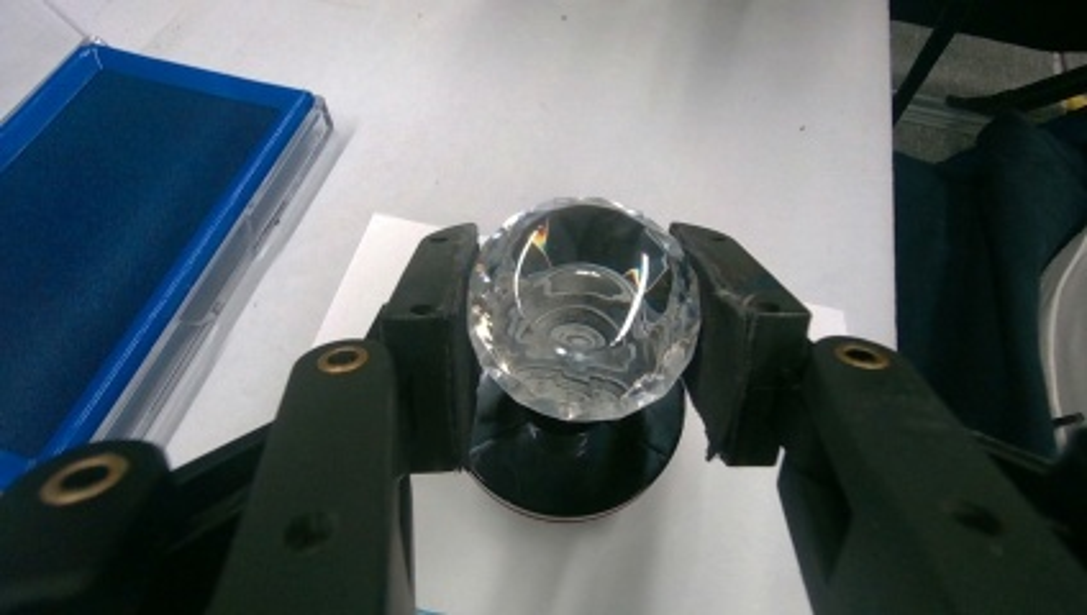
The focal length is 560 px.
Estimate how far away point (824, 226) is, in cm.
18.1
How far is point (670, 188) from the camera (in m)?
0.187
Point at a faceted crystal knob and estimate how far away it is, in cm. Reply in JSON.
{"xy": [583, 288], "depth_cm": 9.2}
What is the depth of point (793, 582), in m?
0.132
